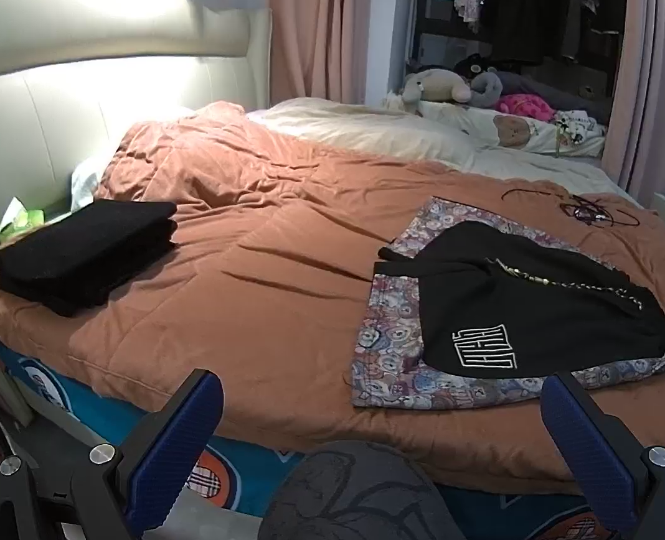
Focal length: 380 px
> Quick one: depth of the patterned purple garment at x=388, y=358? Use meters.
0.41 m
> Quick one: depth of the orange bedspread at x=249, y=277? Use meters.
0.58 m
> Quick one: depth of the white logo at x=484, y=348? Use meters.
0.42 m
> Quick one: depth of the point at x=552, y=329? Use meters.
0.43 m
